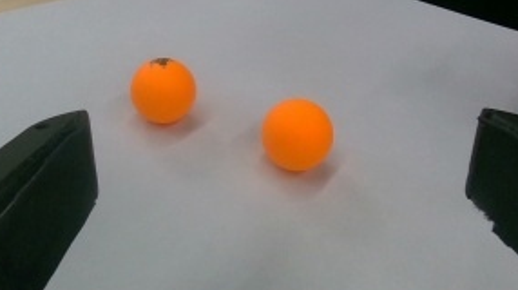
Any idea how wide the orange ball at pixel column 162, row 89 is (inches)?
1.5 inches

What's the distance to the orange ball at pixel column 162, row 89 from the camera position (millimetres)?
227 millimetres

